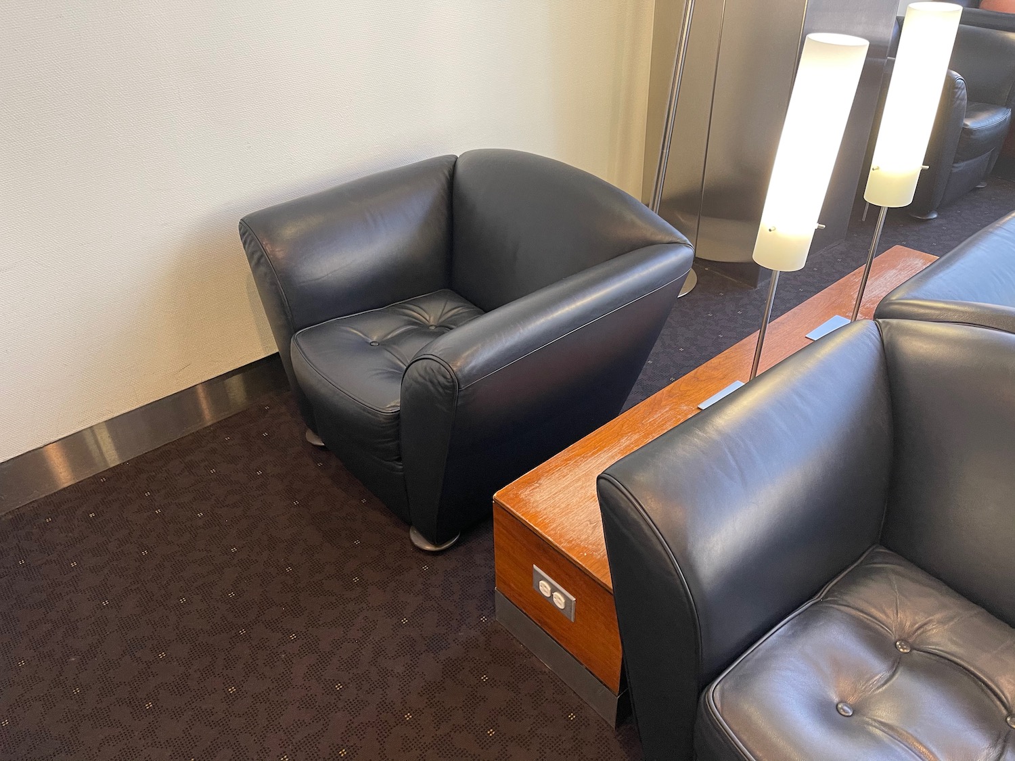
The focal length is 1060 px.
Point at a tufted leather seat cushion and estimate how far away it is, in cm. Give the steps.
Position in the image: (371, 377)
Edges: (343, 458), (398, 302)
Apparent size = √((398 − 343)² + (458 − 302)²) = 165 px
Physical size ≈ 39.2 cm
Depth = focal length × physical size ÷ apparent size = 1060 × 39.2 ÷ 165 = 251.8 cm
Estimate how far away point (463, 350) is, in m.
2.096
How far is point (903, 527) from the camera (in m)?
1.976
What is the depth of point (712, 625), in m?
1.692
